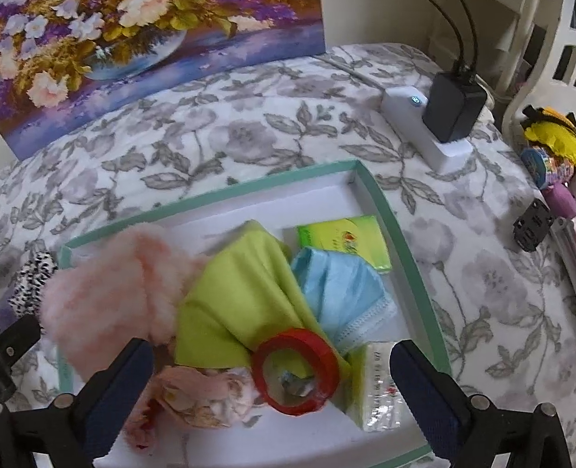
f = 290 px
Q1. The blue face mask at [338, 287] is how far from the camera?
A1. 17.3 centimeters.

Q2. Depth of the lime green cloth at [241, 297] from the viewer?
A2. 17.7 centimeters.

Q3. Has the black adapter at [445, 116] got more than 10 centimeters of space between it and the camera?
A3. Yes.

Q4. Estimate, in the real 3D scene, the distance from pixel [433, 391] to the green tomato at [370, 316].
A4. I can't answer that: there isn't a green tomato in the photo.

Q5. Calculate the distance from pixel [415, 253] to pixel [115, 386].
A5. 22.6 centimeters.

